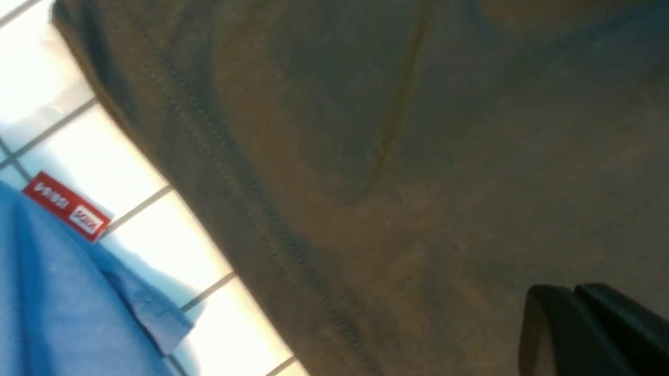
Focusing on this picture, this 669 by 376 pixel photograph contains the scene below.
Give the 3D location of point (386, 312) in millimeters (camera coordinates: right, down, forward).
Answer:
(20, 48, 222)

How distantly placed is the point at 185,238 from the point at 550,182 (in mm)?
140

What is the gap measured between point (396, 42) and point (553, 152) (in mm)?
74

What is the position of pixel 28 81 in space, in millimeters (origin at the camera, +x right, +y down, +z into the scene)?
(-109, -38, 210)

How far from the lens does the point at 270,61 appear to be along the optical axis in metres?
0.213

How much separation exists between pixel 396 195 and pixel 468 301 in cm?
5.0

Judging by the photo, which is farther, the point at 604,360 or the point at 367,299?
the point at 367,299

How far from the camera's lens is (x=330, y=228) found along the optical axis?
220 mm

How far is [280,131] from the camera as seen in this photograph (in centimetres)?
21.6

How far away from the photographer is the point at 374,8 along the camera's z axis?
0.212 metres

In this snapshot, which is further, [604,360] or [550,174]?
[550,174]

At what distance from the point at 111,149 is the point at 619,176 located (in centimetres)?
19.2

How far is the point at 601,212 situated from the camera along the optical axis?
225 millimetres

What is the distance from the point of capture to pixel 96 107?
0.212 metres

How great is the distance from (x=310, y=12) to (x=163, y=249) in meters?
0.103

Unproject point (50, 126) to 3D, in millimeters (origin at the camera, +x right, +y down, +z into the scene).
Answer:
(-101, -22, 211)

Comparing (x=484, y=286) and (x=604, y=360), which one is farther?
(x=484, y=286)

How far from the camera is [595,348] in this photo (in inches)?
3.63

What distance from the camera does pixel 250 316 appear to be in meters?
0.220

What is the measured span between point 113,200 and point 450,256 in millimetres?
127

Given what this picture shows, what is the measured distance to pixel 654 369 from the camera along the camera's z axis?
0.289 ft
